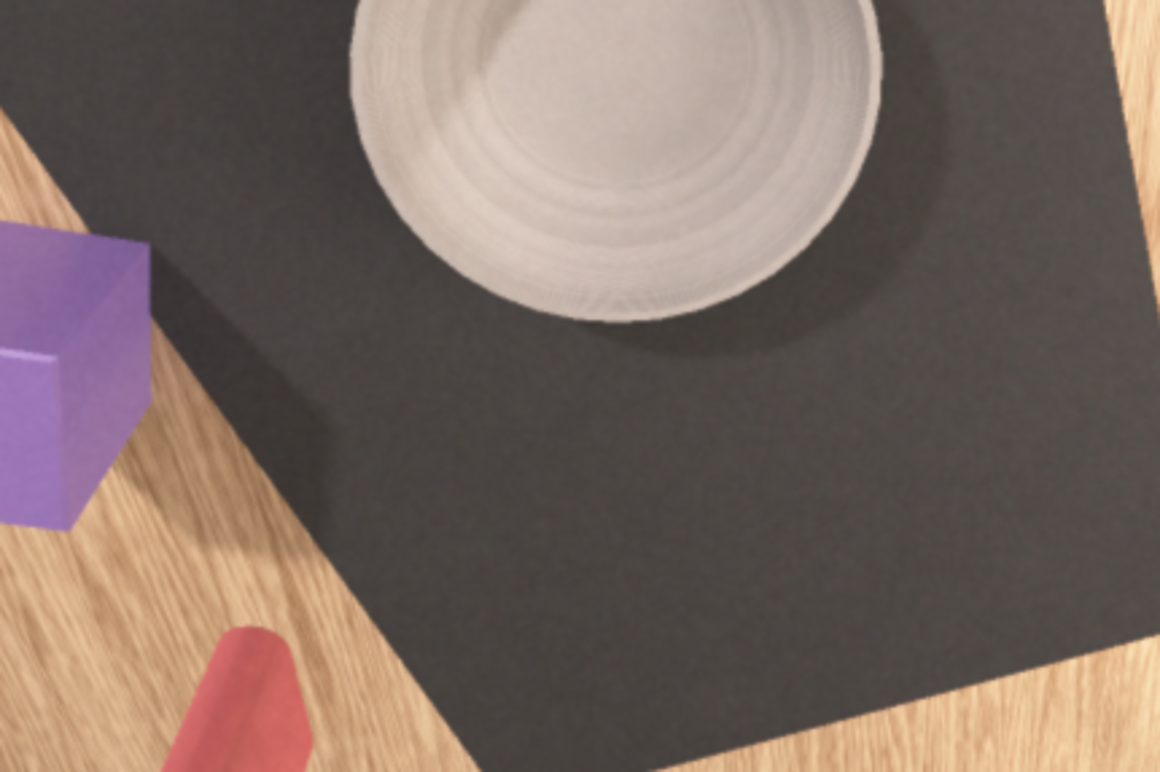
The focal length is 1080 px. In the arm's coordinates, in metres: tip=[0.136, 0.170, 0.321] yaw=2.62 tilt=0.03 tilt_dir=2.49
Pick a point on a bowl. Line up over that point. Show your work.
Bowl: at (614, 68)
Spot straight below the gripper: (669, 62)
Offset right in the picture: about -0.016 m
Offset up in the picture: about -0.001 m
Picture right, in the arm's axes = (cos(yaw), sin(yaw)) = (cos(2.62), sin(2.62)) = (-0.867, 0.498)
Picture up, in the arm's axes = (-sin(yaw), cos(yaw)) = (-0.498, -0.867)
Move = offset right * picture right + offset up * picture up = -0.016 * (-0.867, 0.498) + (-0.001) * (-0.498, -0.867) = (0.014, -0.007) m
Goal = tip + move = (0.136, 0.170) + (0.014, -0.007) = (0.150, 0.163) m
Distance to move = sqrt(0.014^2 + (-0.007)^2) = 0.016 m
Already lined up (within 0.02 m)? 0.016 < 0.02, so yes
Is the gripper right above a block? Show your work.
Block: at (20, 375)
Spot straight below the gripper: (669, 62)
Offset right in the picture: about -0.185 m
Offset up in the picture: about -0.064 m
Picture right, in the arm's axes = (cos(yaw), sin(yaw)) = (cos(2.62), sin(2.62)) = (-0.867, 0.498)
Picture up, in the arm's axes = (-sin(yaw), cos(yaw)) = (-0.498, -0.867)
Move = offset right * picture right + offset up * picture up = -0.185 * (-0.867, 0.498) + (-0.064) * (-0.498, -0.867) = (0.192, -0.037) m
Goal = tip + move = (0.136, 0.170) + (0.192, -0.037) = (0.328, 0.133) m
Distance to move = sqrt(0.192^2 + (-0.037)^2) = 0.196 m
Lined up (within 0.02 m)? 0.196 >= 0.02, so no
